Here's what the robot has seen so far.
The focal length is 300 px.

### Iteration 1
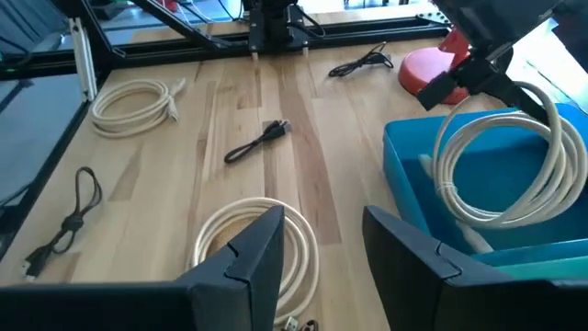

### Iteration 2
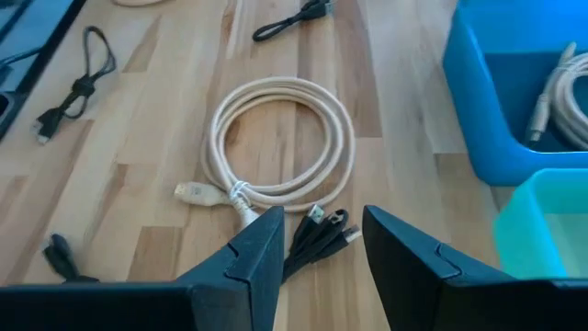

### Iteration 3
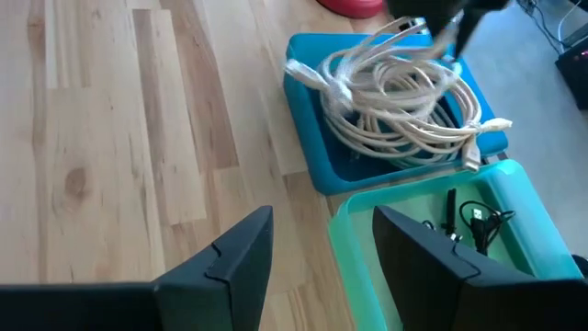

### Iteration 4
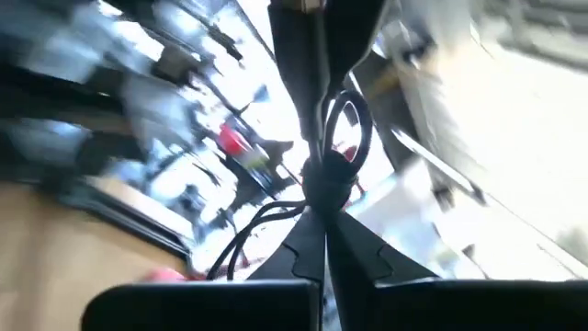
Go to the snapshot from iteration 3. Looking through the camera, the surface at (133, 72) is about 33.8 cm away.
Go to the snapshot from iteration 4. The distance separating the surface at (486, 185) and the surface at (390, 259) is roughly 349.2 cm.
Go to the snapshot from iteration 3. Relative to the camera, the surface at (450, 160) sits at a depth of 34.3 cm.
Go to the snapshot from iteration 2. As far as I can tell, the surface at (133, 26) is 40.2 cm from the camera.
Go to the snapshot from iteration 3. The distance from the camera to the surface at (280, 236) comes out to 31.6 cm.
